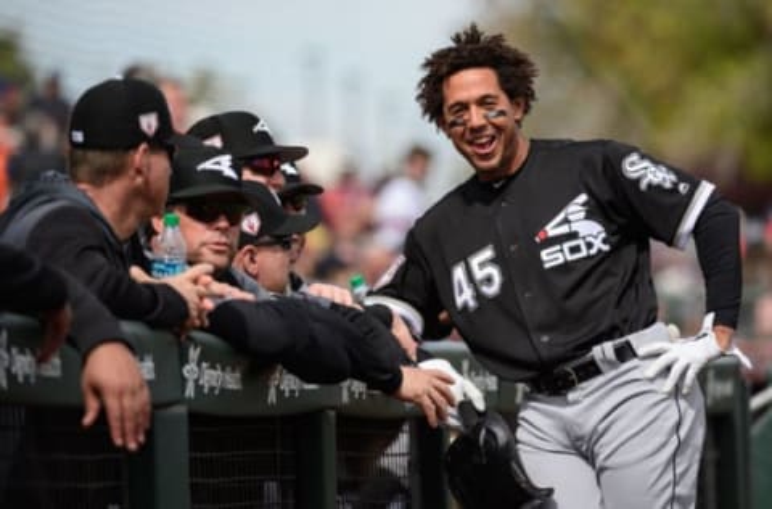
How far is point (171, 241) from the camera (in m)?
11.703
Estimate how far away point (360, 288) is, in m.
16.484
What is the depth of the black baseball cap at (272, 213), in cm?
1330.5
